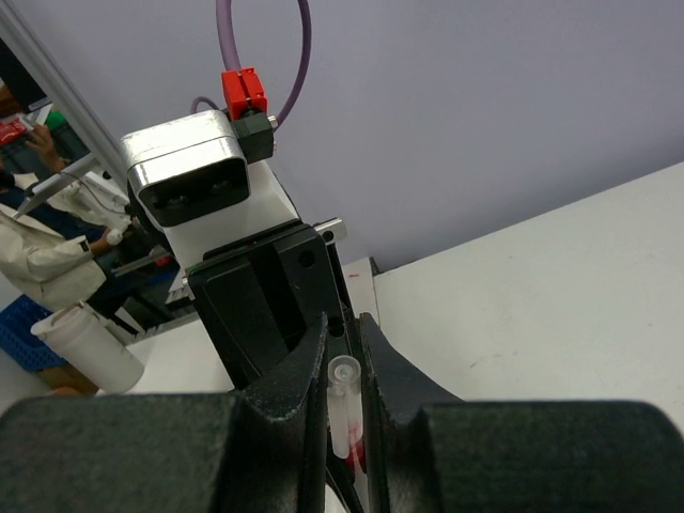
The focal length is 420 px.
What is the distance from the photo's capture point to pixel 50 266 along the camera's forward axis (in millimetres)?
1510

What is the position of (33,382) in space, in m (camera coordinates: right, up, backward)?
(-1.715, -0.644, -2.247)

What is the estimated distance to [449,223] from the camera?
0.773m

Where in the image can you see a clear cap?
[344, 401]

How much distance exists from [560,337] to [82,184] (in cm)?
135.1

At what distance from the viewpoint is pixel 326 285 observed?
0.185m

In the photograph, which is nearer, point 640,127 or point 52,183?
point 640,127

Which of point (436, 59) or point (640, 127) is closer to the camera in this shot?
point (436, 59)

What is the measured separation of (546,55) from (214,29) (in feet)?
1.581

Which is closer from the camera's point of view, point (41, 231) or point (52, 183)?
point (52, 183)

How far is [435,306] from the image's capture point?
25.69 inches

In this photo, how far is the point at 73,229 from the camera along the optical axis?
5.313 feet

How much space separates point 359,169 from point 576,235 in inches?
14.09

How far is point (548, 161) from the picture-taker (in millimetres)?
713

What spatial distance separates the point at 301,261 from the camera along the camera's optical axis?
18.2cm

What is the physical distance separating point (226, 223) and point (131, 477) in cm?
16.5

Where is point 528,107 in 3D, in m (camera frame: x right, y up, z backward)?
(0.282, 0.246, -0.660)

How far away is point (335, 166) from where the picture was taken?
70.0 cm
